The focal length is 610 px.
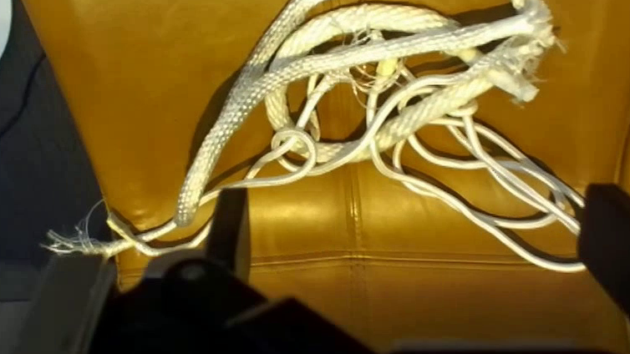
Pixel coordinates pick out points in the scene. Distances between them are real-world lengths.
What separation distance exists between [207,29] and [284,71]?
0.066 m

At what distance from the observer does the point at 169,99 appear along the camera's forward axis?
467mm

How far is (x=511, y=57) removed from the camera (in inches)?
15.81

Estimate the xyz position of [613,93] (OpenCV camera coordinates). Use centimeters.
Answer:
(21.3, -6.0, 43.8)

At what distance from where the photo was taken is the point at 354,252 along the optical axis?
1.777 feet

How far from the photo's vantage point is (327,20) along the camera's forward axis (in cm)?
41.7

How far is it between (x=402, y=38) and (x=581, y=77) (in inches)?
5.23

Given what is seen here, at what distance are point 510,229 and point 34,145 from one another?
115.7 centimetres

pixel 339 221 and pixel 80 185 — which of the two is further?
pixel 80 185

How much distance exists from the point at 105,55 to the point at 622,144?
1.280 ft

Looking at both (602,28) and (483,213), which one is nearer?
(602,28)

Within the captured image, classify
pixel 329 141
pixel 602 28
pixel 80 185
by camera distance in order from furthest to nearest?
pixel 80 185 > pixel 329 141 > pixel 602 28

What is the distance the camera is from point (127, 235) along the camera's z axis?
528 millimetres

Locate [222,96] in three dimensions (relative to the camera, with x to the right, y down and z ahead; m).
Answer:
(-0.071, -0.062, 0.465)

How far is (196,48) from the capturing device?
442 millimetres

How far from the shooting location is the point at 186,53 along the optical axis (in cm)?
44.4

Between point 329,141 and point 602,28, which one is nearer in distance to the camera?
point 602,28

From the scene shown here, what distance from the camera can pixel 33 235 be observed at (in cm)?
149.5

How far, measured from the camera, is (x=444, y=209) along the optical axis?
1.678 feet

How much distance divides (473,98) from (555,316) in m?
0.191

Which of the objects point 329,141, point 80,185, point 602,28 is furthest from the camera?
point 80,185

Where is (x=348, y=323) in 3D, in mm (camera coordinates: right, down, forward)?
(27, 123, 522)

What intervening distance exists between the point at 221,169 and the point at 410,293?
0.192m
